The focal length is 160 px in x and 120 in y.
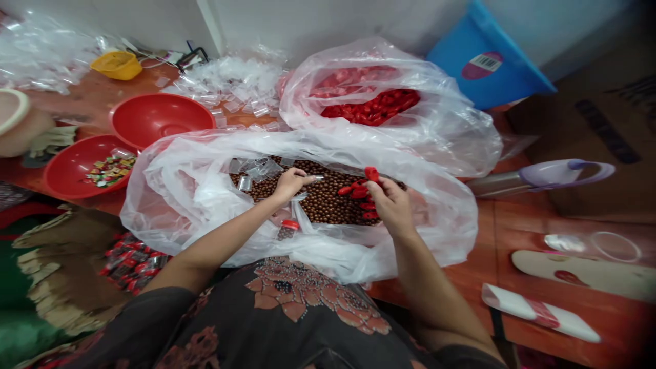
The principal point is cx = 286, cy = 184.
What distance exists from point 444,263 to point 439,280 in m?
0.085

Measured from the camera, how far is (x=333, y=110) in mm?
483

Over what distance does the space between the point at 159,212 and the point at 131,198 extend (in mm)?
65

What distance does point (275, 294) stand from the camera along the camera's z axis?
0.181 m

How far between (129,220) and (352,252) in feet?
1.535

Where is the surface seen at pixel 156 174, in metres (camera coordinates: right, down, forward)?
(-0.312, -0.032, 0.384)

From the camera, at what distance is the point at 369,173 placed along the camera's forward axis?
0.966 ft

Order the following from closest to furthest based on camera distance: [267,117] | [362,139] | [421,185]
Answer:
[421,185] → [362,139] → [267,117]

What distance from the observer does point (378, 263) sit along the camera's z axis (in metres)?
0.319

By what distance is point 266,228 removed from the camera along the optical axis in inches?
14.61

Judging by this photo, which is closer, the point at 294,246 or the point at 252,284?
the point at 252,284

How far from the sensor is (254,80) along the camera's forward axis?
0.566 metres

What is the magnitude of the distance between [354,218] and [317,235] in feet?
0.348

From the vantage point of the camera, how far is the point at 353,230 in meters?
0.348

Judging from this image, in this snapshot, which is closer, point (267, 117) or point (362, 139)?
point (362, 139)

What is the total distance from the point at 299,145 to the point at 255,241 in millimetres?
310

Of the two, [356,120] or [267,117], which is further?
[267,117]

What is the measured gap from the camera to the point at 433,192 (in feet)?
0.998

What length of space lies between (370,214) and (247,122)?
54.2 cm

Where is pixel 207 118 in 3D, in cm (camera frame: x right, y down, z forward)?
(-24.4, -26.9, 49.5)

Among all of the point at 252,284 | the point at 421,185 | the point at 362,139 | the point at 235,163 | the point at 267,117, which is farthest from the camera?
the point at 267,117

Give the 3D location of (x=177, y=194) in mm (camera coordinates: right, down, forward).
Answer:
(-256, 30, 377)

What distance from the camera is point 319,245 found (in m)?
0.333
